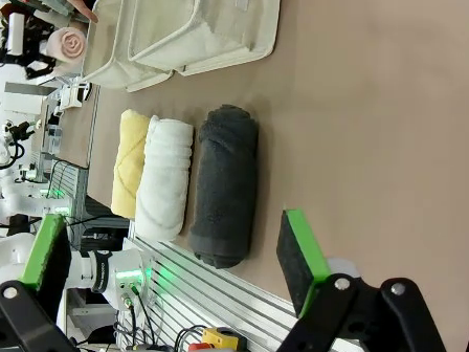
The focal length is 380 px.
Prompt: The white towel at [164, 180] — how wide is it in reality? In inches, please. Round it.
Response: Close to 3in.

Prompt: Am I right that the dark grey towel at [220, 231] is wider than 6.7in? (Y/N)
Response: N

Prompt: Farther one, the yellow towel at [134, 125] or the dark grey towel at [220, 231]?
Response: It would be the yellow towel.

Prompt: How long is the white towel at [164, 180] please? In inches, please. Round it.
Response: Best guess, 8in.

